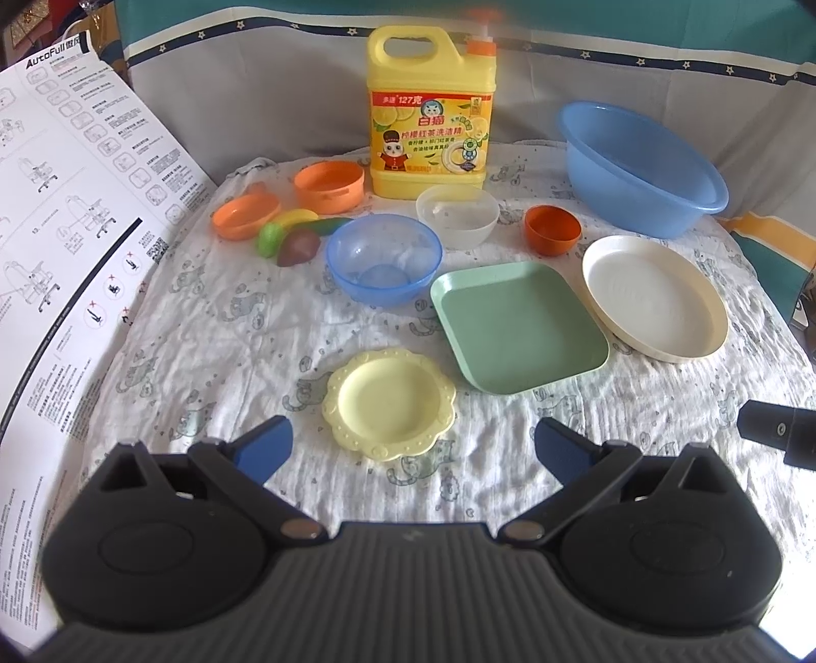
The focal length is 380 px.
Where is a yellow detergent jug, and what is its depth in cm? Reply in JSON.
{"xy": [432, 104], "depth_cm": 37.6}
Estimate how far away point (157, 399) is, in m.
0.282
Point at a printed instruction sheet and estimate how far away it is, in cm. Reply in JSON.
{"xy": [108, 176], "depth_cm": 39.1}
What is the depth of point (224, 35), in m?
0.419
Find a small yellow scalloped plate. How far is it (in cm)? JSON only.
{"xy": [389, 404], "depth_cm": 28.1}
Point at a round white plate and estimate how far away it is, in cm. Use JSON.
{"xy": [653, 298], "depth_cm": 36.1}
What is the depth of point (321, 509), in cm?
22.9
